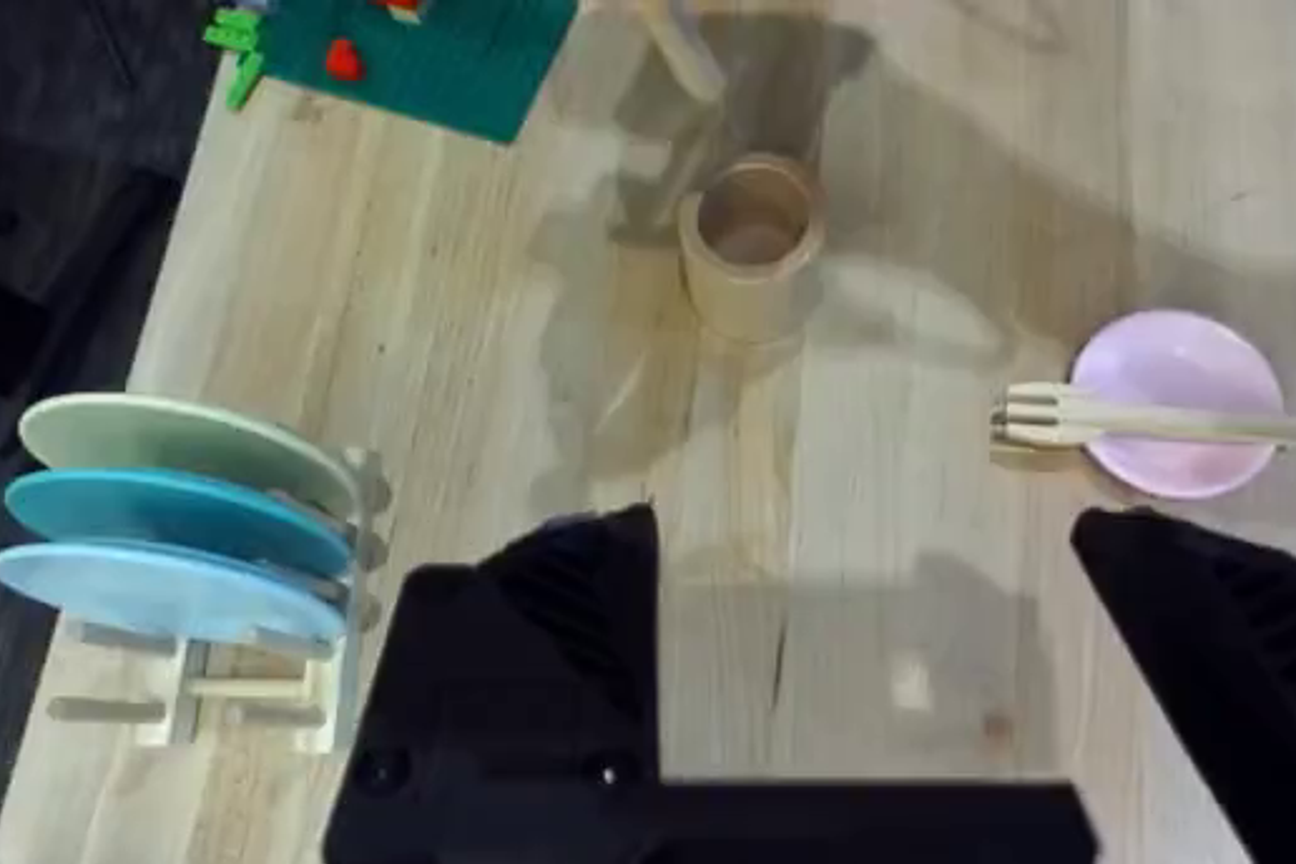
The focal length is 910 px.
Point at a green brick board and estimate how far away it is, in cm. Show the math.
Position in the image: (408, 38)
Opposite edges: (267, 71), (546, 71)
Size in the image = 546 - 267 = 279 px
True size ≈ 14.7 cm
Distance from the camera = focal length × true size / size in the image = 910 × 14.7 / 279 = 47.9 cm
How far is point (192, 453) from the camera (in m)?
0.319
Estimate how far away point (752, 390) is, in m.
0.397
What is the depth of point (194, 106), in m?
1.457
